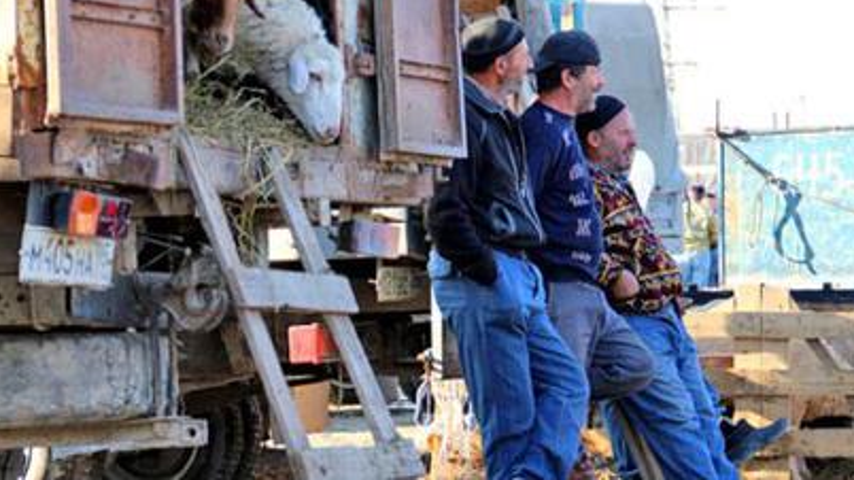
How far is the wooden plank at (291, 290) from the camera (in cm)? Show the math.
Edge pixels: (239, 287), (353, 294)
Physical size ≈ 32.7 cm
Size in pixels = √((353 − 239)² + (294 − 287)²) = 114 px
Focal length ≈ 3880 px
Distance = focal length × physical size ÷ size in pixels = 3880 × 32.7 ÷ 114 = 1112.9 cm
